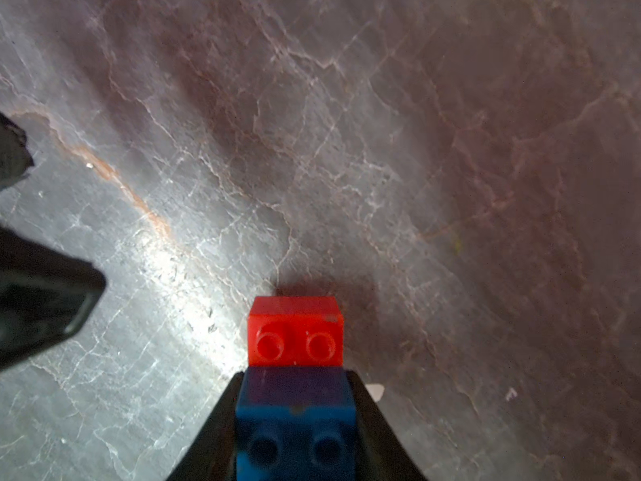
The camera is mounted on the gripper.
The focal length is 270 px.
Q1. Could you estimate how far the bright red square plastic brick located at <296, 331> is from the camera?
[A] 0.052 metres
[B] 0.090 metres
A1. B

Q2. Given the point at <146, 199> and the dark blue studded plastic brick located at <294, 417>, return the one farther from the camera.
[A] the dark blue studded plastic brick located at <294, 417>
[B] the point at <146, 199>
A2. B

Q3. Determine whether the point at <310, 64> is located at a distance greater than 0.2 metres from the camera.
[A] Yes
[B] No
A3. B

